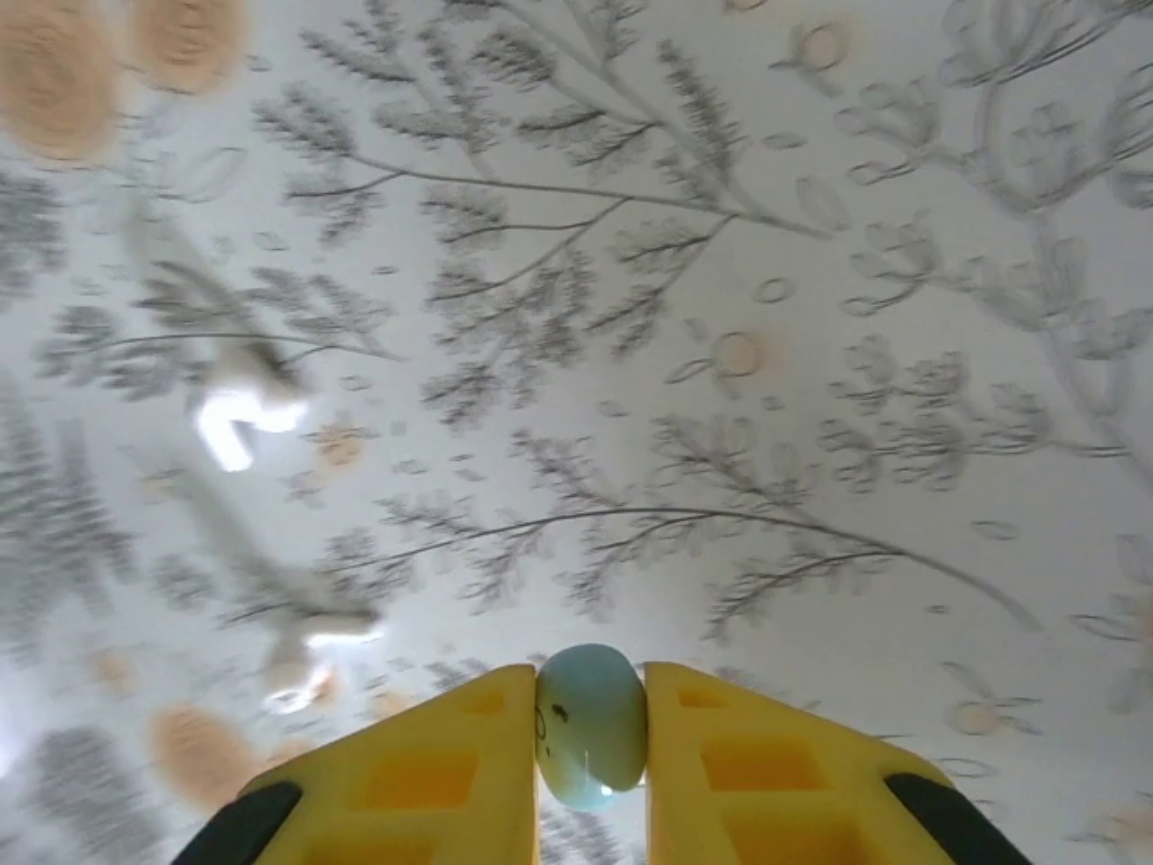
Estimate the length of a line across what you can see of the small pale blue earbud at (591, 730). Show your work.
Real span ≈ 2.0 cm
Endpoints: (588, 644), (594, 807)
Span in pixels = √((594 − 588)² + (807 − 644)²) = 163 px
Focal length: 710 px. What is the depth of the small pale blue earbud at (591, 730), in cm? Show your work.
Distance from the camera = focal length × real span / span in pixels = 710 × 2.0 / 163 = 8.7 cm
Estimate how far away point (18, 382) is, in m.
0.194
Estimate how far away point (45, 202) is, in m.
0.175
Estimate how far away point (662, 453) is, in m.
0.147
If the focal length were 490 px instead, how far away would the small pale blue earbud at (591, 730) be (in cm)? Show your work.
Distance from the camera = focal length × real span / span in pixels = 490 × 2.0 / 163 = 6.0 cm
